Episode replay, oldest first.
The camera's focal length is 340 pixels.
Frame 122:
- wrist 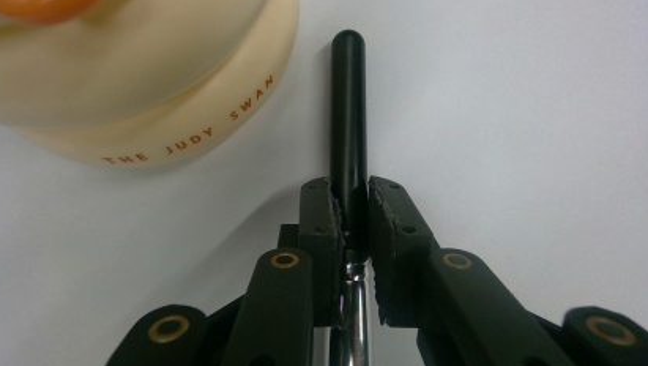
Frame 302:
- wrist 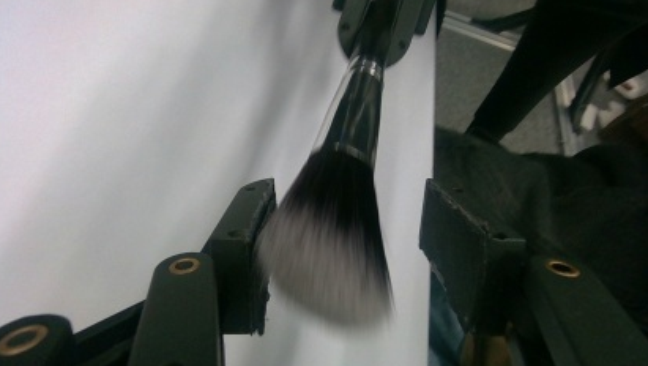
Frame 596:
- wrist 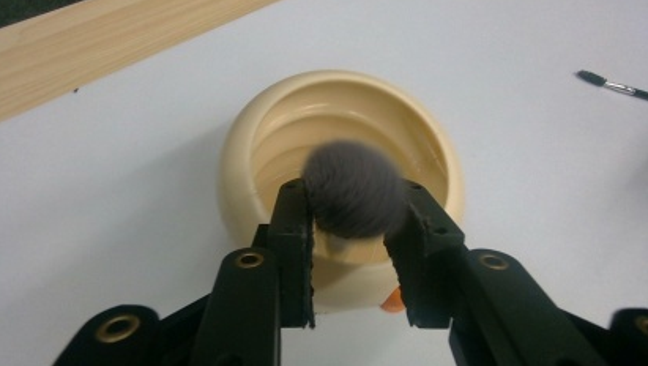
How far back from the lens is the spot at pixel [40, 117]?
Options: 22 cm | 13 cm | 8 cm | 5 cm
22 cm
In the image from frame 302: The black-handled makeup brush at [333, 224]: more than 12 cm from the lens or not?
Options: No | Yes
No
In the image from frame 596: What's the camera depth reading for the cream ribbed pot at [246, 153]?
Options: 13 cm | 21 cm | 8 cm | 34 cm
13 cm
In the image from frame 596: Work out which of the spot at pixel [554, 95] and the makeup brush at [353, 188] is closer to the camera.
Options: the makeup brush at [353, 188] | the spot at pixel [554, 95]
the makeup brush at [353, 188]
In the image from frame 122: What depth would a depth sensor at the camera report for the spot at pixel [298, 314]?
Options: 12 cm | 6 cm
6 cm
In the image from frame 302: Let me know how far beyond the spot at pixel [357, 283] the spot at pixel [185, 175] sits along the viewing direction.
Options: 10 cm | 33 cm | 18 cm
10 cm
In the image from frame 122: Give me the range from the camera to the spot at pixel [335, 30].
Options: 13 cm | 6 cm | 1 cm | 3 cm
13 cm
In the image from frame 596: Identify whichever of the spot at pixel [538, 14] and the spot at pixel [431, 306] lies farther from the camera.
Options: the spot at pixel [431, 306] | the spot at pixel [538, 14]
the spot at pixel [538, 14]
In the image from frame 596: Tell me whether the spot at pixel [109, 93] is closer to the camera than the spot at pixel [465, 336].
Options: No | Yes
No
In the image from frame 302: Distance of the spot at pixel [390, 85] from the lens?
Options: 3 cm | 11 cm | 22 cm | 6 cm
22 cm
